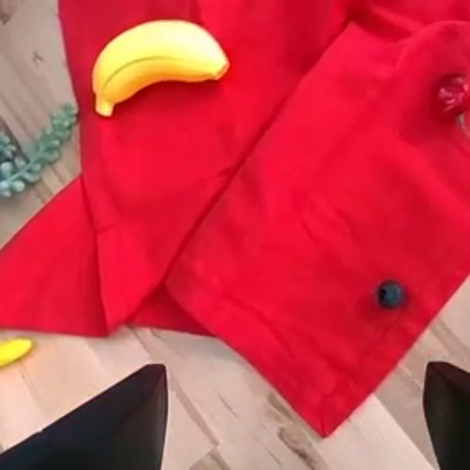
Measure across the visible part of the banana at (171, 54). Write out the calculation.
True size ≈ 8.4 cm
Edges: (93, 80), (214, 40)
Apparent size = √((214 − 93)² + (80 − 40)²) = 127 px
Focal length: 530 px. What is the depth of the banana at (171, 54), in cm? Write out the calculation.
Depth = focal length × true size ÷ apparent size = 530 × 8.4 ÷ 127 = 35.1 cm
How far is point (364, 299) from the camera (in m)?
0.289
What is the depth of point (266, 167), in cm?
29.8
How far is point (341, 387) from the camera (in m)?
0.287
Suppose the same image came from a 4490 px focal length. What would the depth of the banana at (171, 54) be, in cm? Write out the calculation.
Depth = focal length × true size ÷ apparent size = 4490 × 8.4 ÷ 127 = 297.0 cm
